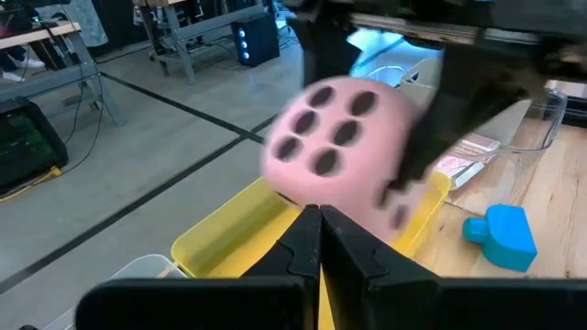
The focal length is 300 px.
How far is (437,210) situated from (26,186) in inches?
104.64

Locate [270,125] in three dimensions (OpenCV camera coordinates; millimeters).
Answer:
(-197, -333, 2324)

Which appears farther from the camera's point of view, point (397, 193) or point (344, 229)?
point (397, 193)

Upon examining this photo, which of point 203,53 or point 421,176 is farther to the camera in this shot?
point 203,53

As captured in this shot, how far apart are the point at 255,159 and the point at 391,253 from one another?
6.345 feet

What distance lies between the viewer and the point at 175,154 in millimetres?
2151

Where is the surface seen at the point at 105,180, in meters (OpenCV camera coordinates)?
(-1.286, 0.084, 2.001)

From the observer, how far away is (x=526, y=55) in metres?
0.101

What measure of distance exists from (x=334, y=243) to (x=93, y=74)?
2.925m

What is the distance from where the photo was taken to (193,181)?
1.873 m

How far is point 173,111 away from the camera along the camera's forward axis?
2.762 m

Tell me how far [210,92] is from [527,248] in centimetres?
307.7

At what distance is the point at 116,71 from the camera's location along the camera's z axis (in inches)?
156.92

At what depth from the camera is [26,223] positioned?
5.722ft

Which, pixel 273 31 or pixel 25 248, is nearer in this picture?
pixel 25 248

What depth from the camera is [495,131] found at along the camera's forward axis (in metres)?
0.444

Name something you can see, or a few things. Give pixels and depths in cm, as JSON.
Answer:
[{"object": "die", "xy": [344, 151], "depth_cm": 14.5}]

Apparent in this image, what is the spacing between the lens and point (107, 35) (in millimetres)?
4502
